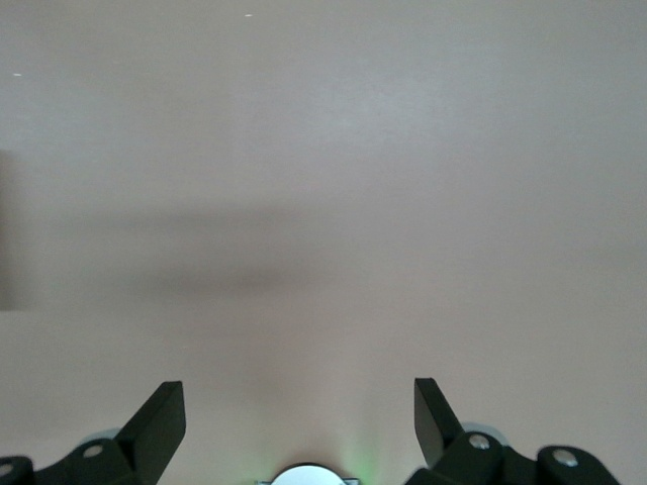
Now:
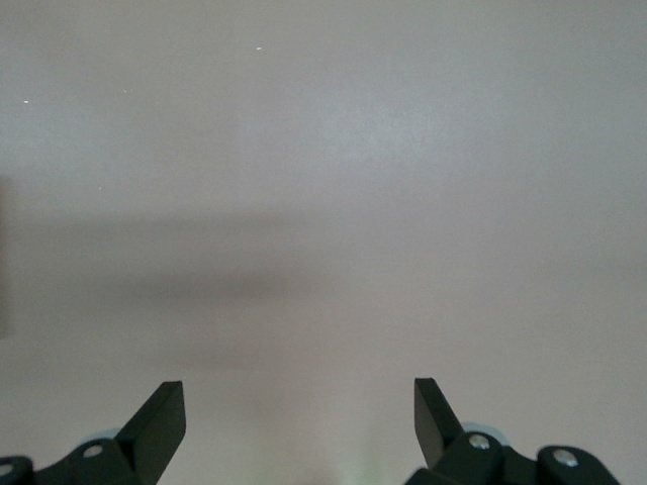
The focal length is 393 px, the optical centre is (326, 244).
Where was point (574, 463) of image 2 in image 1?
on the gripper
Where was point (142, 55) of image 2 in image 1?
[132, 24]
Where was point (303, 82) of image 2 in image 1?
[295, 49]
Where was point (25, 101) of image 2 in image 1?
[16, 74]
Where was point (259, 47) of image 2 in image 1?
[249, 15]
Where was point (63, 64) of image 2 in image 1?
[53, 35]
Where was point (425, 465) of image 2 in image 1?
on the gripper
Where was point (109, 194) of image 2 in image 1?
[106, 167]
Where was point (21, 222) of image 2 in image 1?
[21, 197]
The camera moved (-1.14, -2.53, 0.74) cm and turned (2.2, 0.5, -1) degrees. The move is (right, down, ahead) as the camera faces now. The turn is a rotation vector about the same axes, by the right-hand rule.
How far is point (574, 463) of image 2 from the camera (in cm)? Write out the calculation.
Same point in image 1: it moves with the camera, so can't triangulate
Depth ≈ 9.2 cm
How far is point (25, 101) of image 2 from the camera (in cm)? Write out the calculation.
Same point in image 1: (16, 74)
Lens distortion: small
Corrected for the turn = (16, 74) rotated by (-2.2, -0.5, 1) degrees = (18, 85)
Parallax in y = 85 - 101 = -16 px
Pixels from centre = 85 - 244 = -159 px
Depth = (focal length · move down - pixels from centre · move ahead) / parallax = (393 · (-2.53) - (-159) · 0.74) / (-16) = (-994.29 - (-117.66)) / (-16) = -876.63 / (-16) = 54.8 cm
